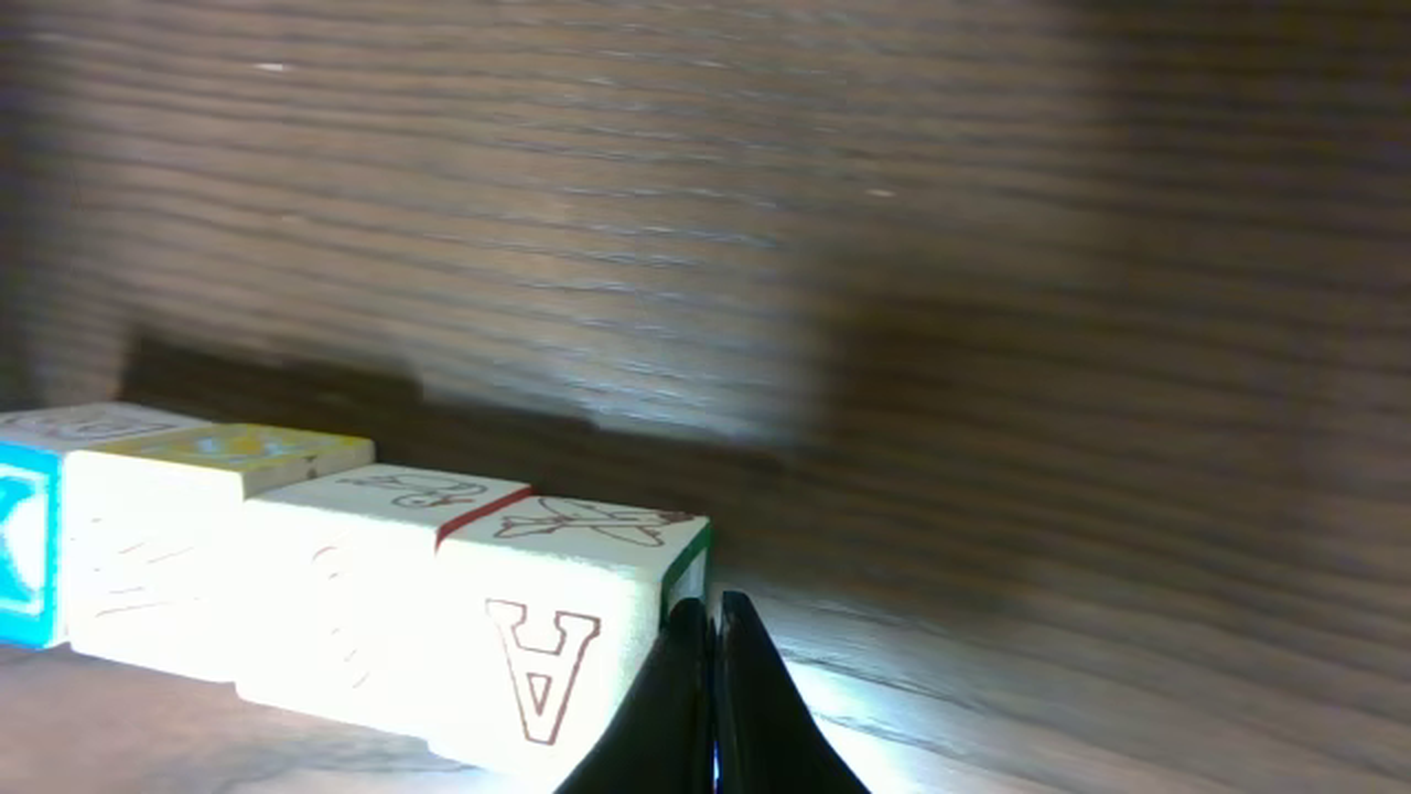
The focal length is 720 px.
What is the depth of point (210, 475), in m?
0.098
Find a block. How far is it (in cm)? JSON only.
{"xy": [159, 488], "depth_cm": 10.0}
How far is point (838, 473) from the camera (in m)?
0.108
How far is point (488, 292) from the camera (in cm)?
11.9
